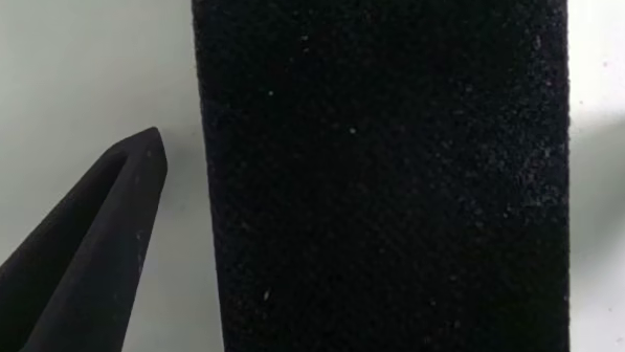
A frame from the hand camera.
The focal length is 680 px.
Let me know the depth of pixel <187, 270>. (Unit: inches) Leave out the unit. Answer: 5.4
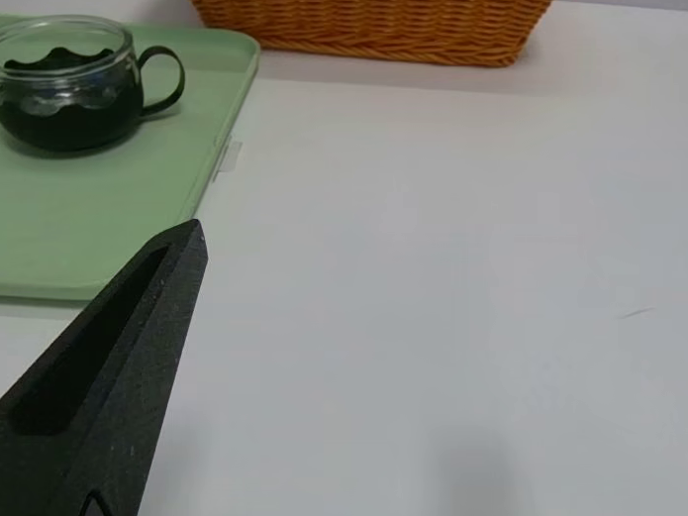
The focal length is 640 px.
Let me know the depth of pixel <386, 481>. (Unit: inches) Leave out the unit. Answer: 8.3
